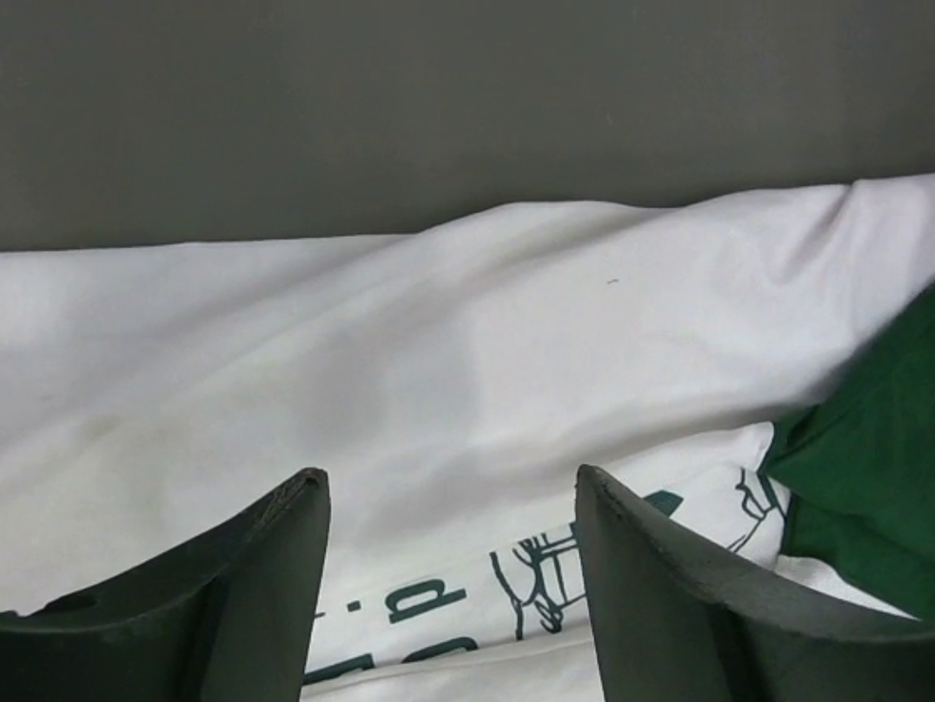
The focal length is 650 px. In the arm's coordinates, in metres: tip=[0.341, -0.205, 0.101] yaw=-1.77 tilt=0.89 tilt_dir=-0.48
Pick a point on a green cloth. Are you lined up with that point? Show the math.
Green cloth: pixel (872, 461)
Where the gripper would land if lowered straight down: (378, 451)
Offset right in the image ≈ 0.210 m
Offset up in the image ≈ -0.011 m
Image right, in the arm's axes = (cos(yaw), sin(yaw)) = (cos(-1.77), sin(-1.77)) = (-0.198, -0.980)
Image up, in the arm's axes = (-sin(yaw), cos(yaw)) = (0.980, -0.198)
Move = offset right × image right + offset up × image up = 0.210 × (-0.198, -0.980) + (-0.011) × (0.980, -0.198) = (-0.052, -0.204) m
Goal = tip + move = (0.341, -0.205) + (-0.052, -0.204) = (0.289, -0.409) m
Length of the move = √((-0.052)² + (-0.204)²) = 0.211 m
Lined up (within 0.02 m)? 0.211 ≥ 0.02, so no
